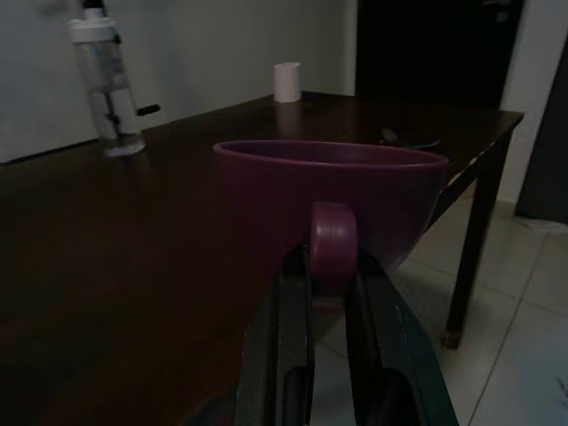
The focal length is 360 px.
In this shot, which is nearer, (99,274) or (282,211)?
(282,211)

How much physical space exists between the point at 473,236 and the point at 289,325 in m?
0.892

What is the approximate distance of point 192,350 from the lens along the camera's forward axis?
242 mm

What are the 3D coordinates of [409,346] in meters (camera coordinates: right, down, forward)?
(0.025, 0.028, 0.072)

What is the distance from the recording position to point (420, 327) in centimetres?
7.8

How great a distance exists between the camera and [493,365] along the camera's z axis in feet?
3.122

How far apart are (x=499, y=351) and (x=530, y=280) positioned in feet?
1.192

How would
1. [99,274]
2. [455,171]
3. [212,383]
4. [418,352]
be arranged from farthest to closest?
[455,171] → [99,274] → [212,383] → [418,352]

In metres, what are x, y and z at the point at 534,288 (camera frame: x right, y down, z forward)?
(0.812, 0.268, 1.174)

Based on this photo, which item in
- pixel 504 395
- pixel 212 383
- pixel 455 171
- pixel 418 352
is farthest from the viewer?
pixel 504 395

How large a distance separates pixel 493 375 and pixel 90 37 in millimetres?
1163

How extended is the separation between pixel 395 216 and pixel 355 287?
0.034 m

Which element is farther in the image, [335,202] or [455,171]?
[455,171]

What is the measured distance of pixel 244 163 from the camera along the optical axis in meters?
0.113

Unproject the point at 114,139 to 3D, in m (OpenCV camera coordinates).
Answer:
(-0.306, -0.120, 0.635)

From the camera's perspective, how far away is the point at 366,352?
0.236ft

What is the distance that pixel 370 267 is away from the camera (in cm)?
9.3

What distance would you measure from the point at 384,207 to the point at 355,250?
2.4 centimetres

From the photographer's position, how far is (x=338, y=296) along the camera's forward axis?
94 millimetres

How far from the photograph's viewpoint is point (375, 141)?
604 millimetres

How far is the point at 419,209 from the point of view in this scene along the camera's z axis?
0.118 metres
